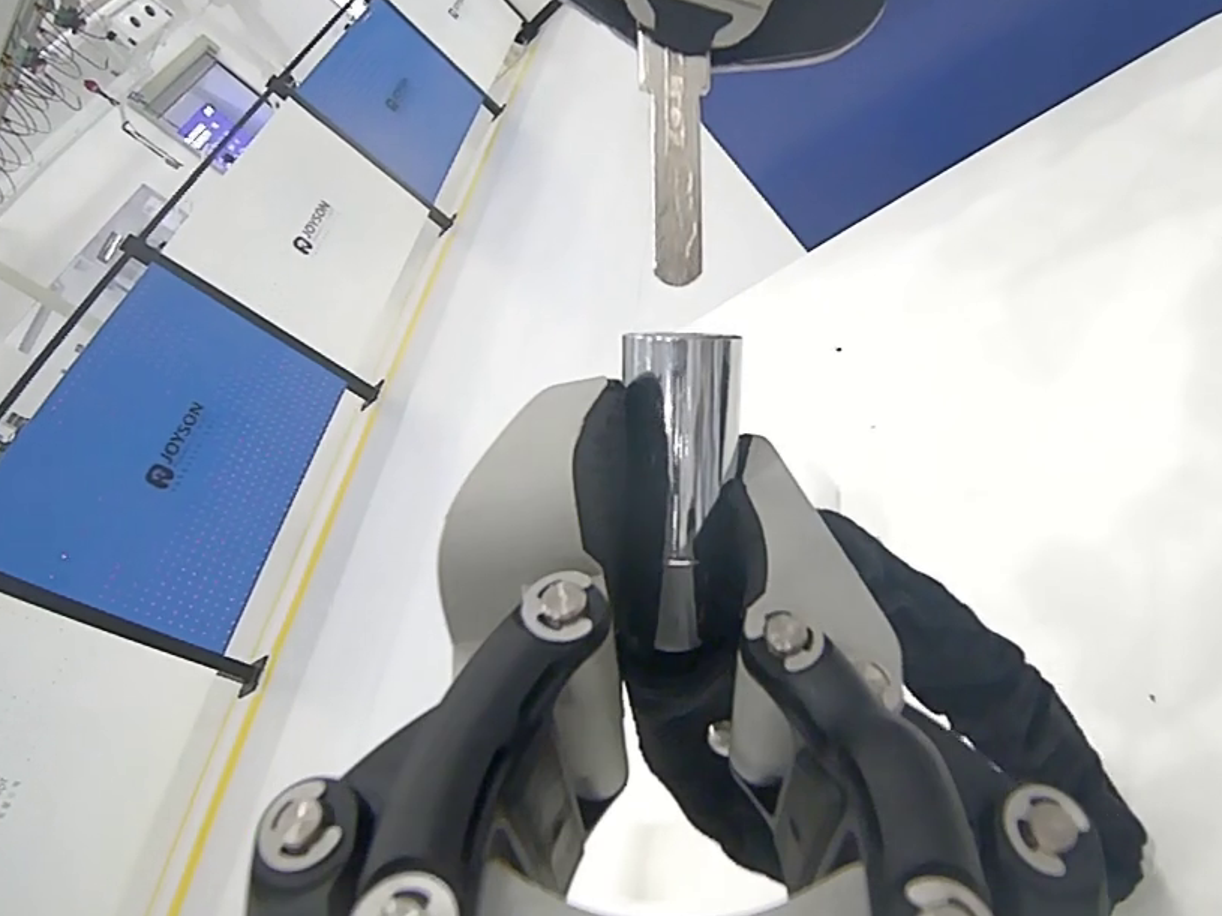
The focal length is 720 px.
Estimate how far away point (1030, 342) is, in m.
0.447
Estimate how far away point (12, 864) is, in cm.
219.1
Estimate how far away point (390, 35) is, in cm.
455.4
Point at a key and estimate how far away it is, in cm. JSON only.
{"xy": [673, 77], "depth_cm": 10.3}
